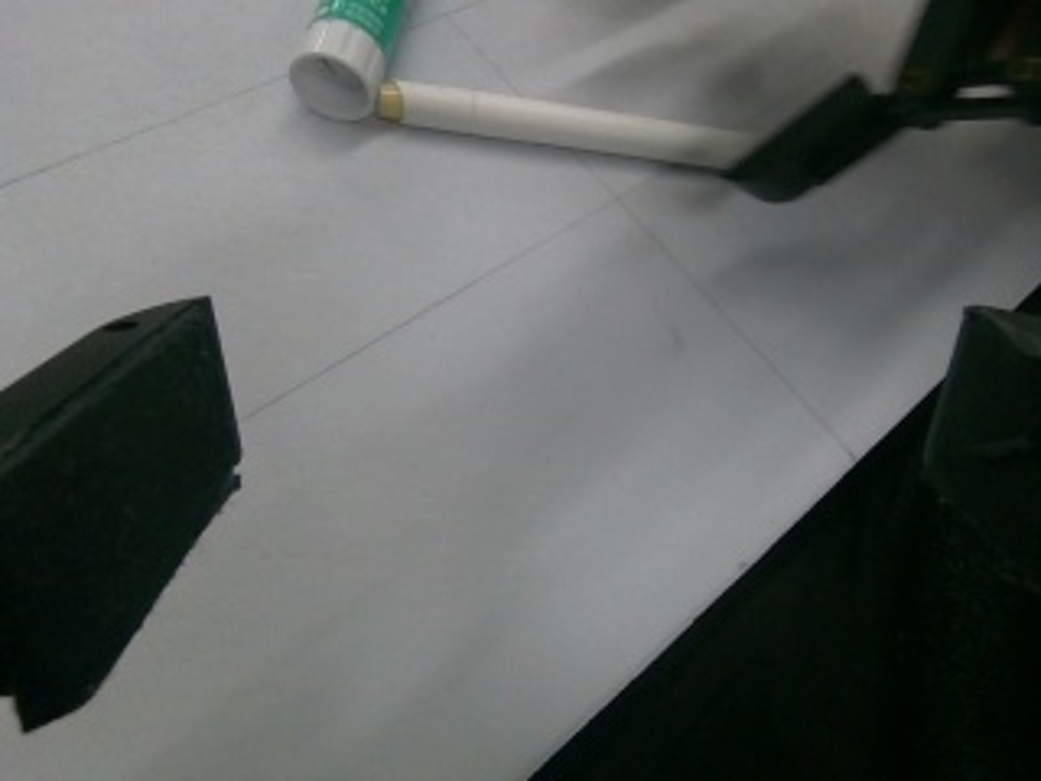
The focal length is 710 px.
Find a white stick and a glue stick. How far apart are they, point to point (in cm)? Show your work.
White stick: at (431, 105), depth ≈ 21.7 cm
Glue stick: at (349, 50), depth ≈ 19.9 cm
Offset across the image ≈ 2.2 cm
Depth offset = 21.7 − 19.9 = 1.8 cm
Total distance = √(offset across the image² + depth offset²) = √(2.2² + 1.8²) = 2.8 cm
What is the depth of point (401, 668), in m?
0.16
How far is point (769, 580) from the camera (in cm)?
23.7
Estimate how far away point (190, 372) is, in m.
0.08
